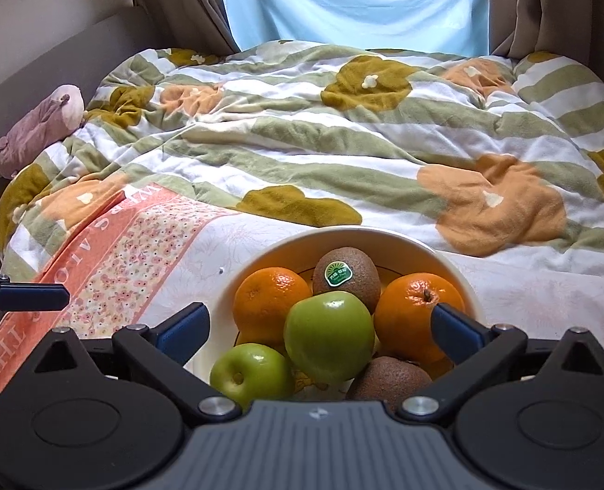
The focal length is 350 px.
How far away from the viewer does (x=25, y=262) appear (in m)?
0.677

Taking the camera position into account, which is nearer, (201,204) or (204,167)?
(201,204)

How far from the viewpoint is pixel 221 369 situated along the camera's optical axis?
201mm

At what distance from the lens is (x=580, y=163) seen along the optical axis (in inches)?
19.80

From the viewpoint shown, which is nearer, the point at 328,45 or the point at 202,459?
the point at 202,459

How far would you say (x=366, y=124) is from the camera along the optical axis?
75.1cm

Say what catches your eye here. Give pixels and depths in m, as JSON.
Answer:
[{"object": "top apple", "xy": [328, 333], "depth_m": 0.191}, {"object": "bowl", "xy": [422, 257], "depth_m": 0.250}]

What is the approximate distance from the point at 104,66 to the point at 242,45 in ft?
2.225

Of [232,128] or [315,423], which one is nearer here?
[315,423]

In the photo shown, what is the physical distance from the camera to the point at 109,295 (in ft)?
1.085

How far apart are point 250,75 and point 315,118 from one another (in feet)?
1.490

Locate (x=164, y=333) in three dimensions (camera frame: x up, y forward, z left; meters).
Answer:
(-0.028, 0.100, 0.043)

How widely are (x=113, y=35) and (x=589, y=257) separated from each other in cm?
177.1

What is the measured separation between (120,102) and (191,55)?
46.3 cm

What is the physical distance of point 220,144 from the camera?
2.774 feet

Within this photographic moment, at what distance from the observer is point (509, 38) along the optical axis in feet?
2.685

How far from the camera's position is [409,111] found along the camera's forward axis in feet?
2.286

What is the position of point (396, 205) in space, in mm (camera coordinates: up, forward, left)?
(68, 574, -161)
